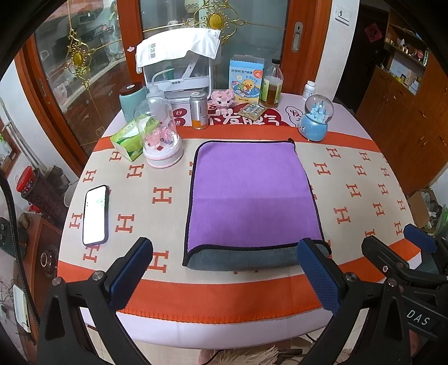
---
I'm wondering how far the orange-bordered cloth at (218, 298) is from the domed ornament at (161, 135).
About 36.9 centimeters
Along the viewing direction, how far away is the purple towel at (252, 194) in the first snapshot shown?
About 38.2 centimeters
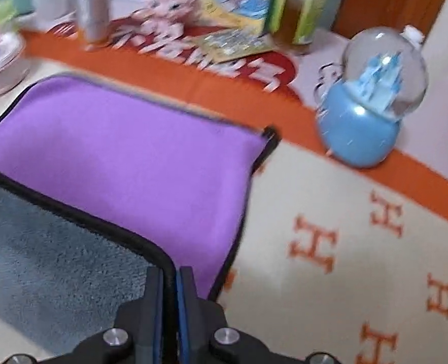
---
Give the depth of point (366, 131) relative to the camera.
About 30.1 centimeters
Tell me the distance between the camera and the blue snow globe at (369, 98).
About 29.3 centimeters
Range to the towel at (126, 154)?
About 28.5 centimeters
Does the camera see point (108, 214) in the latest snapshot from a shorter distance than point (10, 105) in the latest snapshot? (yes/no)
Yes
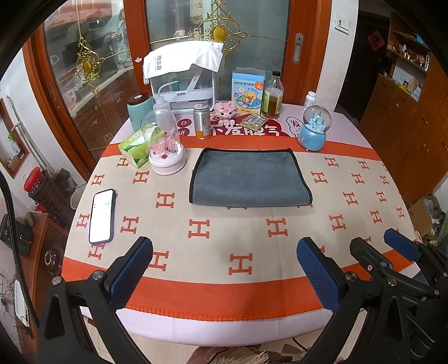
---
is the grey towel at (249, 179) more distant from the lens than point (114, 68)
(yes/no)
No
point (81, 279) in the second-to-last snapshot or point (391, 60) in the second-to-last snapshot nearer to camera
Point (81, 279) in the second-to-last snapshot
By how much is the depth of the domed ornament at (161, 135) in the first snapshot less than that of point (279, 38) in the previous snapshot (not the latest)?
7.3 centimeters
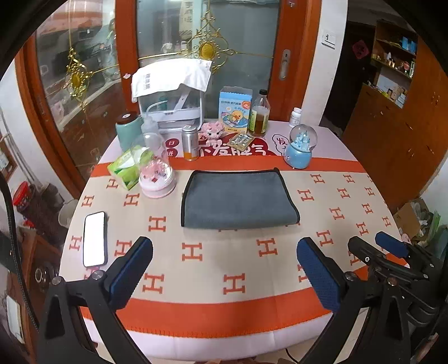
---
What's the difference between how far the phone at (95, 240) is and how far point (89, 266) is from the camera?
About 4.7 centimeters
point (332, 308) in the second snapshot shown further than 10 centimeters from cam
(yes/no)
Yes
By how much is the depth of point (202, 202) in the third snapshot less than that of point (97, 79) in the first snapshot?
37.0 centimeters
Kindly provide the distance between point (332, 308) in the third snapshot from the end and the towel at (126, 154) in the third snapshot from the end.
About 23.5 centimeters
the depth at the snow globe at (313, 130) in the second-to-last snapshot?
About 47.6 centimeters
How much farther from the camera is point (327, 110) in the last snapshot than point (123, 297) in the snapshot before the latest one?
257.6 centimeters
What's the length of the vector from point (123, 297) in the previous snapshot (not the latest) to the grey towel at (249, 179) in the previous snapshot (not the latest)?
About 39.7 centimeters
